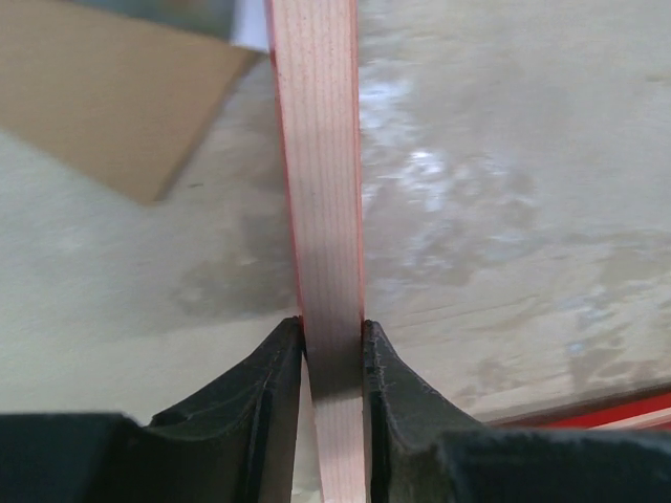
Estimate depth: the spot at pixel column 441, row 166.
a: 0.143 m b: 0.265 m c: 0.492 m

a: 0.143 m

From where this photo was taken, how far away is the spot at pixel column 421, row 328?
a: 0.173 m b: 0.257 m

a: 0.173 m

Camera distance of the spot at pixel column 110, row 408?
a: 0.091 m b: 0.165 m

b: 0.165 m

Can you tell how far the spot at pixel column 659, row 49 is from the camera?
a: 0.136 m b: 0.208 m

a: 0.136 m

